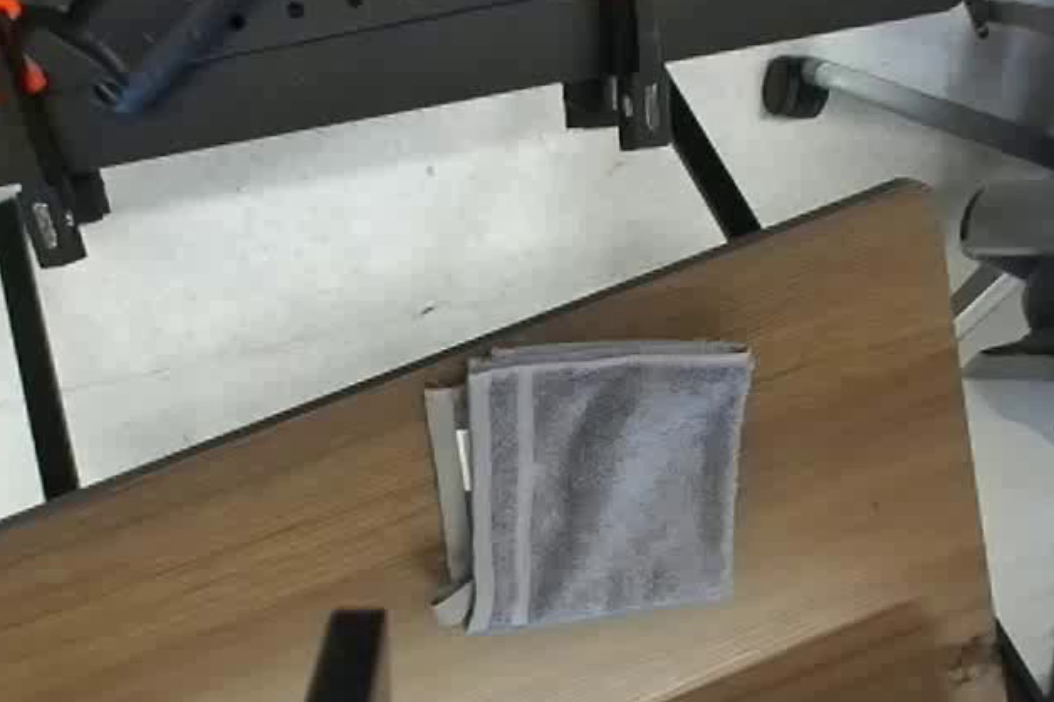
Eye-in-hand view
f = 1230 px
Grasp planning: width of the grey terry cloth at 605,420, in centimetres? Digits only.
18.3
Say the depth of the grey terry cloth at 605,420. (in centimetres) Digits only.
74.1
